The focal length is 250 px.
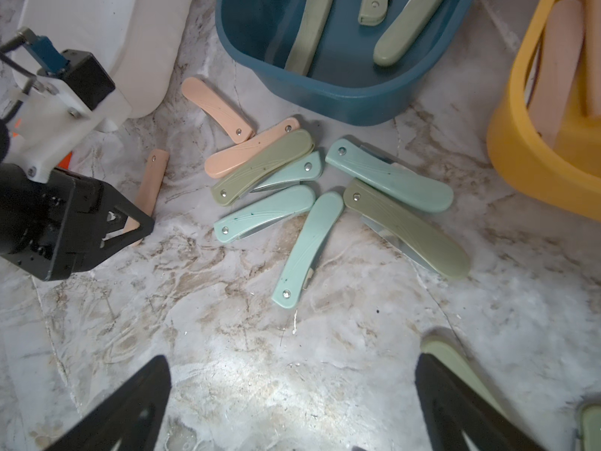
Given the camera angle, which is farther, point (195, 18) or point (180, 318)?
point (195, 18)

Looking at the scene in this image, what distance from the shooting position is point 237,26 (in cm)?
19.5

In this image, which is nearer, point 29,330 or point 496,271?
point 496,271

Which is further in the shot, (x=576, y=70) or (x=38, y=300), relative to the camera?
(x=38, y=300)

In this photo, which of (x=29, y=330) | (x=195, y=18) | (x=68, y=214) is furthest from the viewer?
(x=29, y=330)

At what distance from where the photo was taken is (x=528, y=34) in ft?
0.411

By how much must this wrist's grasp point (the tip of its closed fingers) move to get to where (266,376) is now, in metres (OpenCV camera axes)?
(-0.027, 0.068, 0.117)

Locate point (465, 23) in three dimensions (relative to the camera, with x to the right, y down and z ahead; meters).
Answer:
(0.126, -0.144, 0.196)

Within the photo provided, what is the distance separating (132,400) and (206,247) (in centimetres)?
17.6

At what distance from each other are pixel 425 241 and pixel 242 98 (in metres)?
0.202

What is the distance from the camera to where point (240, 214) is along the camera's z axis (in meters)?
0.223

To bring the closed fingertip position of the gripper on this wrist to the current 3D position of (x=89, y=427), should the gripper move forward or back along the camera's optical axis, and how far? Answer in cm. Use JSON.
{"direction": "back", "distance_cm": 3.4}

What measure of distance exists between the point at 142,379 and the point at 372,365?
0.160m

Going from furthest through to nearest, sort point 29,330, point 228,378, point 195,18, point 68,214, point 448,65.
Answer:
point 29,330
point 195,18
point 228,378
point 448,65
point 68,214

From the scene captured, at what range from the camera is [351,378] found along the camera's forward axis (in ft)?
0.634

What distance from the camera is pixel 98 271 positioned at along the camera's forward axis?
0.909ft

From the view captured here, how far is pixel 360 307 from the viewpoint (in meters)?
0.197

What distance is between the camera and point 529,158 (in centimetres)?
12.9

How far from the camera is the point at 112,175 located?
0.936 ft

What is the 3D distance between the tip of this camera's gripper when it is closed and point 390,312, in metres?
0.118

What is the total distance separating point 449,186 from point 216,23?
0.200 meters

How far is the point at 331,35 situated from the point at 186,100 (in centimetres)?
15.7

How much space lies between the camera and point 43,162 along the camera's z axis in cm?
16.0

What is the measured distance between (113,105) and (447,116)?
0.256 m

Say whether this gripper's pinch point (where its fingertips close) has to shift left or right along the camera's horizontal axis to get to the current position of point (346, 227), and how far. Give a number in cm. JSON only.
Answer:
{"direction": "right", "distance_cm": 3.9}

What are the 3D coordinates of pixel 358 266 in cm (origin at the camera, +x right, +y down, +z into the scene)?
(4.5, 3.0, 20.0)

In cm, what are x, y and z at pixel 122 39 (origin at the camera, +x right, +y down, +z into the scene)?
(-15.1, -14.7, 20.9)
